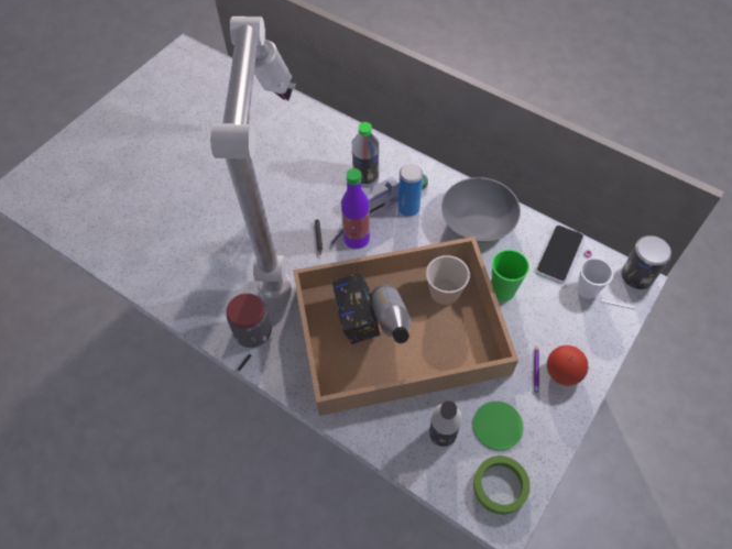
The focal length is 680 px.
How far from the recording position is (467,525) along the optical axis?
1.236 meters

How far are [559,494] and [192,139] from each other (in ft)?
5.047

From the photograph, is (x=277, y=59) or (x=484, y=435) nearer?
(x=484, y=435)

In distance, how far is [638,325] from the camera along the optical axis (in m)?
1.439

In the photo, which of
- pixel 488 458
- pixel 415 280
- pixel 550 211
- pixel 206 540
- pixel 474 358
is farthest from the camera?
pixel 206 540

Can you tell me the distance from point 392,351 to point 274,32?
1057 mm

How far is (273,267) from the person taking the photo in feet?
4.539

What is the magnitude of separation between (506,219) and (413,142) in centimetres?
48.9

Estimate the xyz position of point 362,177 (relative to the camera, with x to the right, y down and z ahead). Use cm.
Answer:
(-0.8, -23.1, 161.3)

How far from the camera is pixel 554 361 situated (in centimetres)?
133.2

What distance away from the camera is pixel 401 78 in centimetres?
177.2

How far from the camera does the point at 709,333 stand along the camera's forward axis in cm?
242.4

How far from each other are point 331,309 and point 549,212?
2.320 ft

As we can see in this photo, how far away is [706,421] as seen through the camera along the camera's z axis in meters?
2.256

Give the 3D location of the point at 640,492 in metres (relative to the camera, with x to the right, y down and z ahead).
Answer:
(0.870, 0.691, 2.142)

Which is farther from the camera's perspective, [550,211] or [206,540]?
[206,540]

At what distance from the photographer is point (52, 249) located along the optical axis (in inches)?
62.22

